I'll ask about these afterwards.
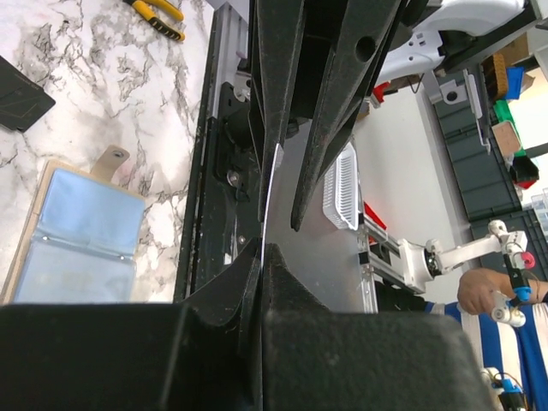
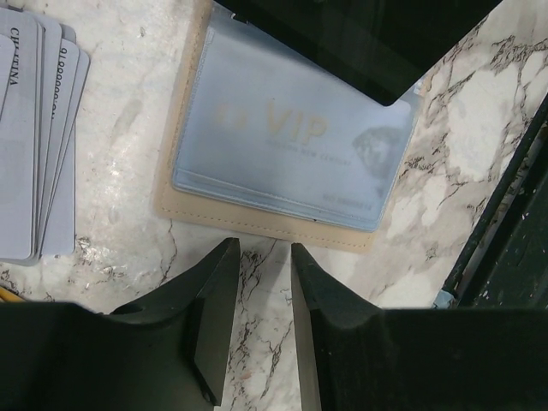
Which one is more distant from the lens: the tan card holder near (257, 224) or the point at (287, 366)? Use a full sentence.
Of the two, the tan card holder near (257, 224) and the point at (287, 366), the farther is the point at (287, 366).
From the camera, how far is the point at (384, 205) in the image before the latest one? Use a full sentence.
From the lens, the point at (384, 205) in the image before the latest one is about 255.9 cm away.
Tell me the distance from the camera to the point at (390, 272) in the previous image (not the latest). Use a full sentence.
The camera depth at the point at (390, 272) in the previous image (not the latest) is 93.7 cm.
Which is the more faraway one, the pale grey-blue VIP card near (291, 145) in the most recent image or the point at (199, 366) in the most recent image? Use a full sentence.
In terms of distance to the camera, between the pale grey-blue VIP card near (291, 145) in the most recent image and the point at (199, 366) in the most recent image the larger belongs to the pale grey-blue VIP card near (291, 145) in the most recent image.
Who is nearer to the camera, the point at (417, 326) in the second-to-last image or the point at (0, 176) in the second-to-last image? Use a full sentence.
Looking at the point at (417, 326) in the second-to-last image and the point at (0, 176) in the second-to-last image, what sits nearer the lens is the point at (417, 326) in the second-to-last image.
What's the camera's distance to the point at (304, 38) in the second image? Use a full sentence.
The point at (304, 38) in the second image appears at a camera distance of 12.2 cm.
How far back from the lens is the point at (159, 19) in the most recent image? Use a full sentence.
The point at (159, 19) in the most recent image sits 12.1 cm from the camera.
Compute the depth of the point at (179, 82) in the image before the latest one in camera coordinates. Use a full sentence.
The picture puts the point at (179, 82) in the image before the latest one at a depth of 50.1 cm.
